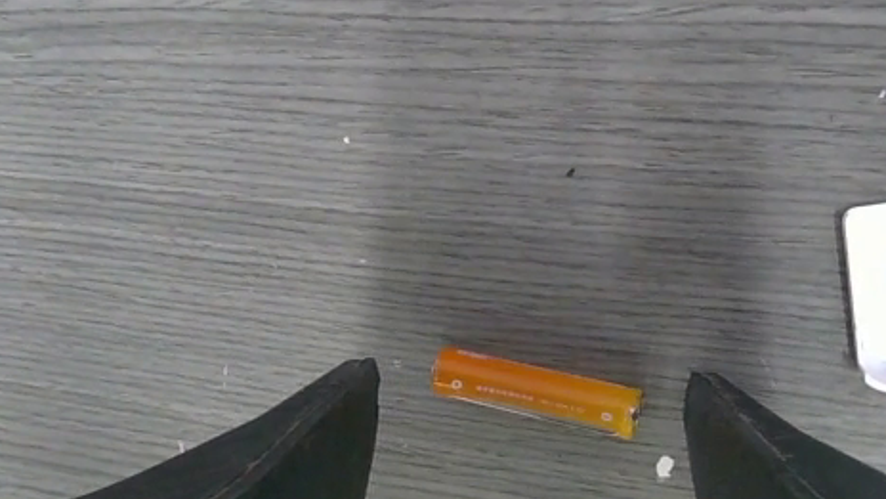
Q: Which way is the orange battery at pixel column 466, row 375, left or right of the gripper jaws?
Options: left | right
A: left
